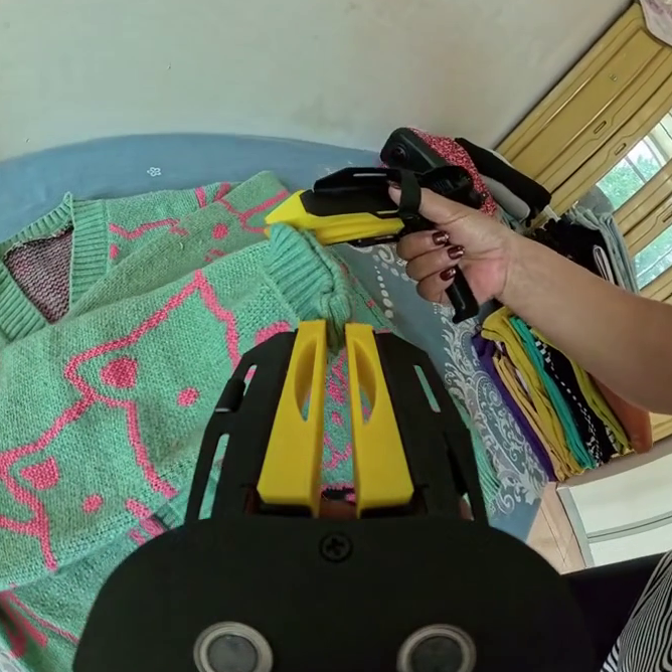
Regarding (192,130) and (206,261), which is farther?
(192,130)

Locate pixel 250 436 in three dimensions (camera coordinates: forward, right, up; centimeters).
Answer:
(7.5, -2.4, -2.8)

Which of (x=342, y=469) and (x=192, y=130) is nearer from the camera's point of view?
(x=342, y=469)

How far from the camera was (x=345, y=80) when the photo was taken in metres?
0.530

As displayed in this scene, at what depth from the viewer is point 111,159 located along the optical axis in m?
0.322

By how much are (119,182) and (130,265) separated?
20.2 centimetres

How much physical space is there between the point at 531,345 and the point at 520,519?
1.083 feet

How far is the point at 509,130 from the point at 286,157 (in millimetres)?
1322

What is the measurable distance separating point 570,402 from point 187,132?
955 millimetres

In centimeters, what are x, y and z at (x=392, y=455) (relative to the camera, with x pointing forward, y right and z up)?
(7.1, 1.5, -3.2)

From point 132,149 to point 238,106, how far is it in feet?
0.817

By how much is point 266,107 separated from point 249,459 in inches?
28.00

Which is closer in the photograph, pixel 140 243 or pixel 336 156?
pixel 140 243

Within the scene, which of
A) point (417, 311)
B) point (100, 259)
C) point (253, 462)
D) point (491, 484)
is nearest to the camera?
point (253, 462)

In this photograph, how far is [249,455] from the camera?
70mm

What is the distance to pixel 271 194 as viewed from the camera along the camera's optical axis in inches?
15.98

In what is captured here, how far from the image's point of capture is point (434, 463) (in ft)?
0.224

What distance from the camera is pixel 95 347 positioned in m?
0.194

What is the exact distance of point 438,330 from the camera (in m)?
0.499

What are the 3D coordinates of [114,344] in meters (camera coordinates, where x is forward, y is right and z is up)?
(0.205, -0.197, -0.008)

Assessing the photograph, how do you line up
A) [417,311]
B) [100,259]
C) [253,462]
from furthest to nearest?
[417,311], [100,259], [253,462]

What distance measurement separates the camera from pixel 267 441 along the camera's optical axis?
0.244 ft

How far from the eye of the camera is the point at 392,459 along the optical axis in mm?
70
